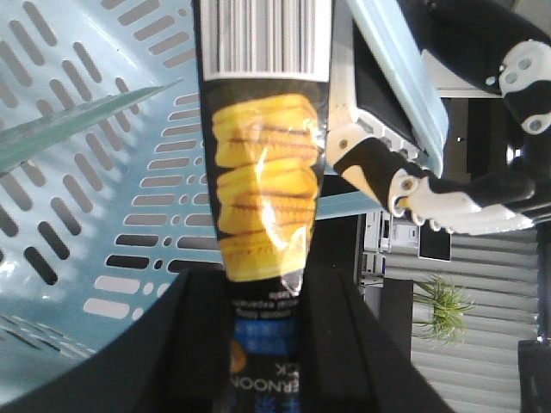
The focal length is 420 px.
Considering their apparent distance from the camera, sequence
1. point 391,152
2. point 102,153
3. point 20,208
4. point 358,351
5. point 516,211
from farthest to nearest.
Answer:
point 102,153, point 20,208, point 391,152, point 516,211, point 358,351

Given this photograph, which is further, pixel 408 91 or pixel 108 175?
pixel 108 175

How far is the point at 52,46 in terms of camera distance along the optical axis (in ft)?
0.988

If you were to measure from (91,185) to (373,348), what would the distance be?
11.58 inches

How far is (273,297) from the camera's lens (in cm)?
9.6

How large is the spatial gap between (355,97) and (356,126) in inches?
0.48

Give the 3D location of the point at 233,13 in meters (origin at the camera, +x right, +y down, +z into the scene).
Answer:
(-0.007, -0.036, 0.089)

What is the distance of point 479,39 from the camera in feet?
0.599

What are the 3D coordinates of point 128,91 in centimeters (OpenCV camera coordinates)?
(-11.1, -7.8, 34.5)

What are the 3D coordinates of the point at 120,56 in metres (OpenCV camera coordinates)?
(-0.122, -0.110, 0.358)

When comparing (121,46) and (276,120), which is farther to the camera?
(121,46)

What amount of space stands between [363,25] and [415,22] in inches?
2.08

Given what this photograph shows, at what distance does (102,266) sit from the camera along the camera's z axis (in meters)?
0.310

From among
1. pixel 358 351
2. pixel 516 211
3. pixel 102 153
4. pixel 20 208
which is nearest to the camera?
pixel 358 351

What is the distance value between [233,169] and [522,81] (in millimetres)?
138

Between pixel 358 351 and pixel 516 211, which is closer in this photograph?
pixel 358 351

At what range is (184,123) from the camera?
375mm

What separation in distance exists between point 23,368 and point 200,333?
0.129 m

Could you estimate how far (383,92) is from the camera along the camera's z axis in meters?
0.177

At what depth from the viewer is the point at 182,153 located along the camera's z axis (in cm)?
35.4

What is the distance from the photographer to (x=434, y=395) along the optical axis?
0.073m

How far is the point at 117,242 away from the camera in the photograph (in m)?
0.323

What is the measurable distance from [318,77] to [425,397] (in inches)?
2.50
